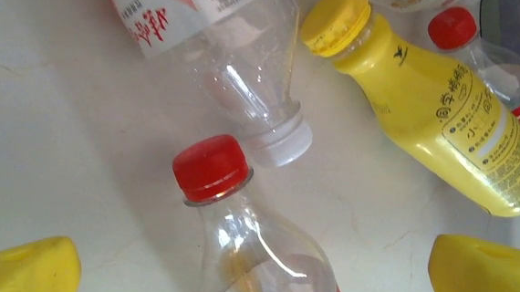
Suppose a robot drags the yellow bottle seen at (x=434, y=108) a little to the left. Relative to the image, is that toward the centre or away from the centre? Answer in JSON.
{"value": "toward the centre"}
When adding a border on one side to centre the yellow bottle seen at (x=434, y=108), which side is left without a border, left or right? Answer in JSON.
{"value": "left"}
